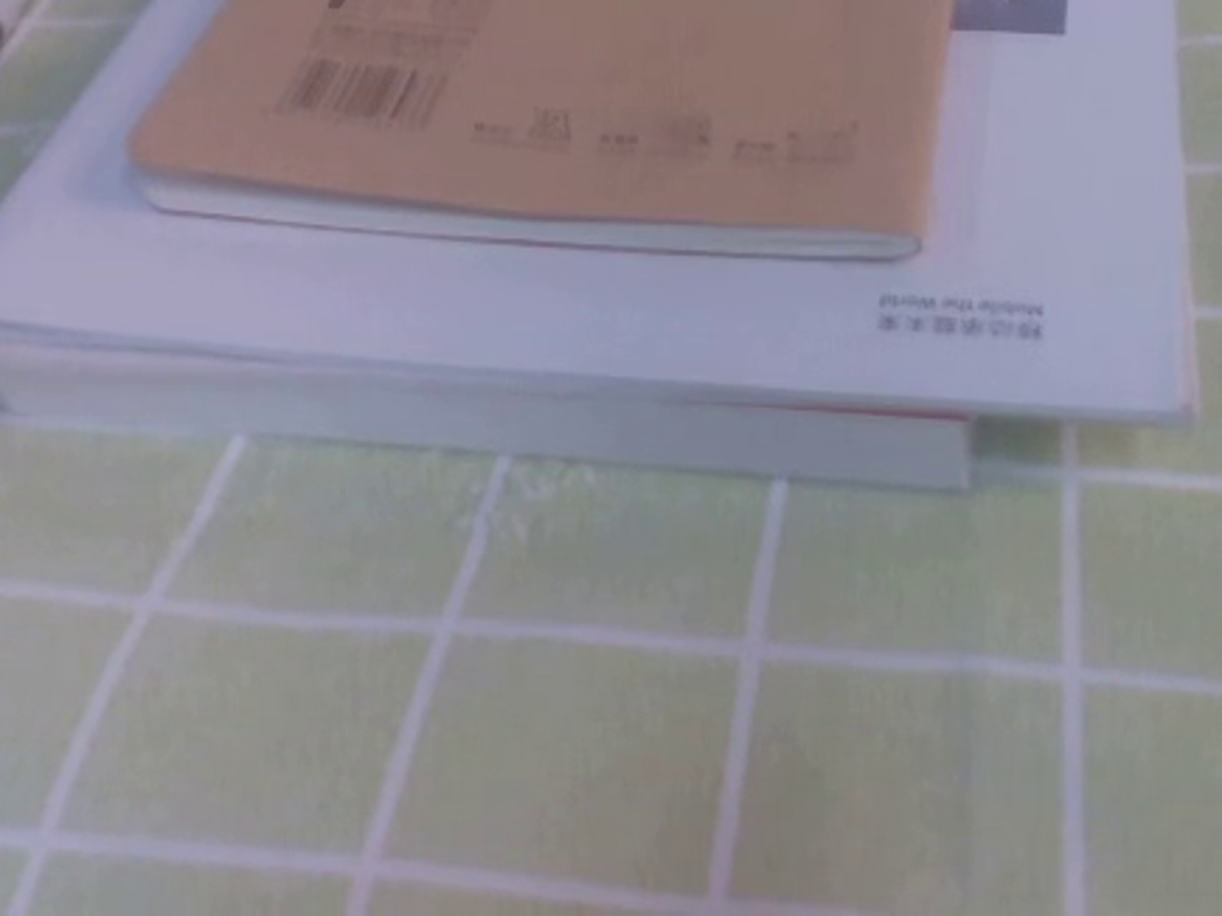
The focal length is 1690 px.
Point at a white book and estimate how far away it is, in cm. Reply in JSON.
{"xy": [1037, 304], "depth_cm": 26.9}
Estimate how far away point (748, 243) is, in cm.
27.7
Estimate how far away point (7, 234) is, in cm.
29.8
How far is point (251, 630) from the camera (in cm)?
25.8
